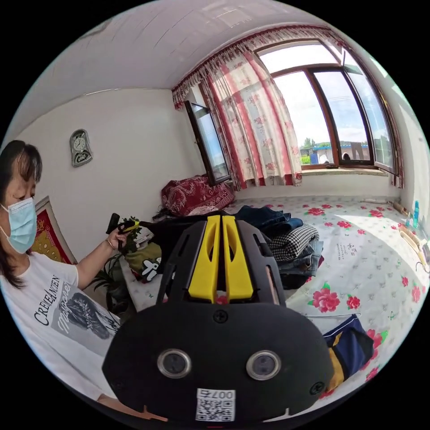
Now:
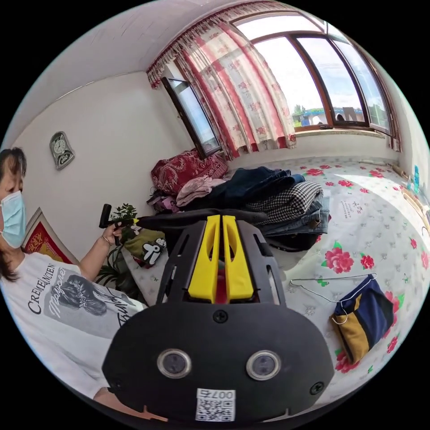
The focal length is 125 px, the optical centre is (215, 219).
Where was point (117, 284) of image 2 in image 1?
[108, 290]
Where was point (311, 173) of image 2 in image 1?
[312, 212]
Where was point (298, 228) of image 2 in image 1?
[290, 269]
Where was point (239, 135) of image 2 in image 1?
[249, 168]
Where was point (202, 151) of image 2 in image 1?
[212, 178]
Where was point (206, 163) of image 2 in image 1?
[214, 190]
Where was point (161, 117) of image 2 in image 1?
[179, 139]
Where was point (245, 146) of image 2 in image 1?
[253, 179]
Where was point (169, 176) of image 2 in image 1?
[178, 198]
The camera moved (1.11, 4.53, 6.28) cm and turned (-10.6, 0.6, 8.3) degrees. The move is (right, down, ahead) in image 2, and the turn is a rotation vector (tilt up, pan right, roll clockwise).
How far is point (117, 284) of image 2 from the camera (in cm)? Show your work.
Match in image 1: (108, 290)
Lens distortion: too large to triangulate
Depth ≈ 115.0 cm
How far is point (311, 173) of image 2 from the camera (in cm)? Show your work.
Match in image 1: (312, 212)
Lens distortion: too large to triangulate
Depth ≈ 101.7 cm
